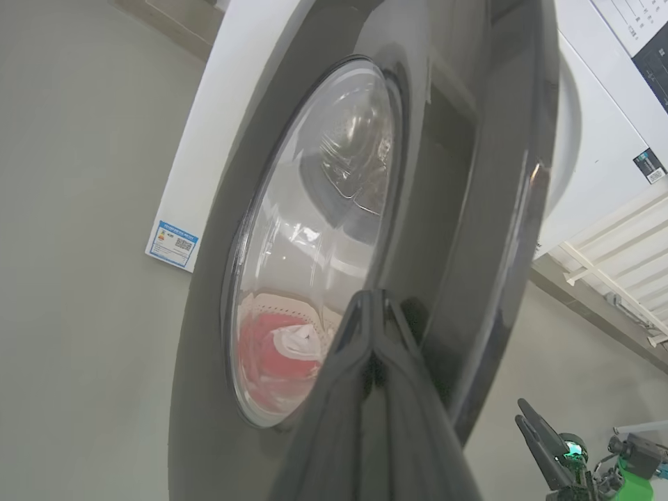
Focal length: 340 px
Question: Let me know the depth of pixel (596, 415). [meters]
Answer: 1.262m, roughly.

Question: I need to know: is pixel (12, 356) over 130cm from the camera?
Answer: No.

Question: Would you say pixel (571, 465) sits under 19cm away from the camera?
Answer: No.

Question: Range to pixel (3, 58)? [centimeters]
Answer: Estimated at 83.3cm.

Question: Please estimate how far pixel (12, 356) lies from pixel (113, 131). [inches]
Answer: ~22.3in

